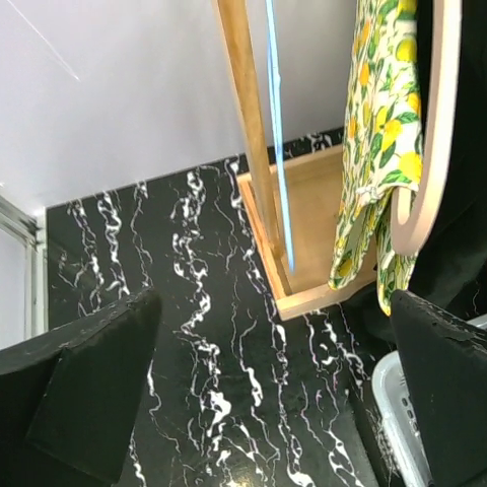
To set a sponge in the same half of the image as the part of the lemon-print garment near (384, 139), should the robot put it in the left or right half?
A. right
B. left
Answer:
A
Which way should the lemon-print garment near (384, 139) slide to reach the nearer side edge of the photo, left or right?
A. left
B. right
Answer:
B
